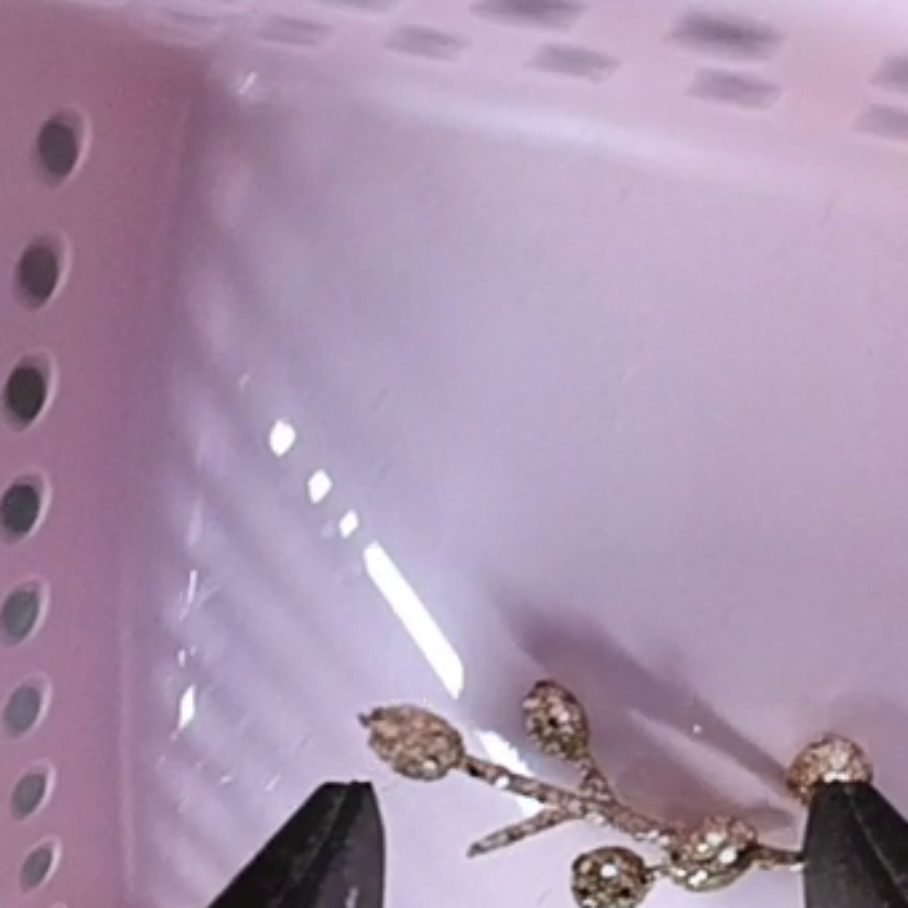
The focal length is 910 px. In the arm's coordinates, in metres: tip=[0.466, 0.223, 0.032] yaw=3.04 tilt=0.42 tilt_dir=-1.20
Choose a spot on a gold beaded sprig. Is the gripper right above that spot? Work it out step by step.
Gold beaded sprig: pixel (711, 853)
Going straight down, the gripper lands at: (615, 778)
Error right in the picture ≈ 0.013 m
Error up in the picture ≈ -0.010 m
Picture right, in the arm's axes = (cos(yaw), sin(yaw)) = (cos(3.04), sin(3.04)) = (-0.995, 0.101)
Picture up, in the arm's axes = (-sin(yaw), cos(yaw)) = (-0.101, -0.995)
Move = error right × picture right + error up × picture up = 0.013 × (-0.995, 0.101) + (-0.010) × (-0.101, -0.995) = (-0.012, 0.011) m
New position = tip + move = (0.466, 0.223) + (-0.012, 0.011) = (0.454, 0.234) m
Length of the move = √((-0.012)² + 0.011²) = 0.016 m
Lined up (within 0.02 m)? 0.016 < 0.02, so yes
